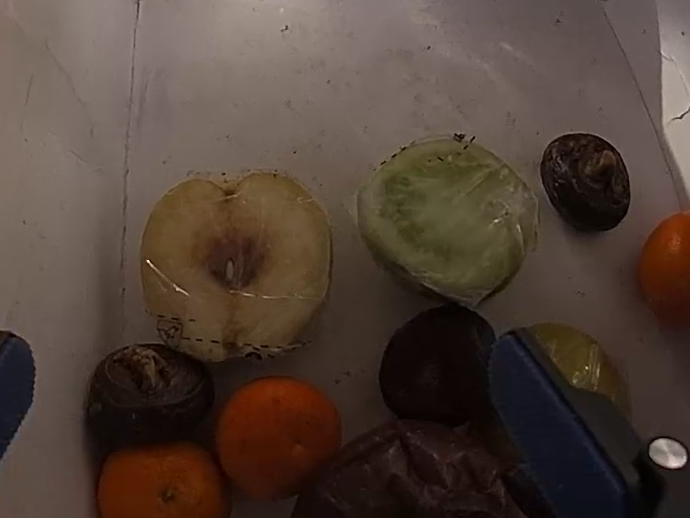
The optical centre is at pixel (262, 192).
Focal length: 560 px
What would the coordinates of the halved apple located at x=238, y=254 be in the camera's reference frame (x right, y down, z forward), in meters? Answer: (-0.008, 0.023, 0.175)
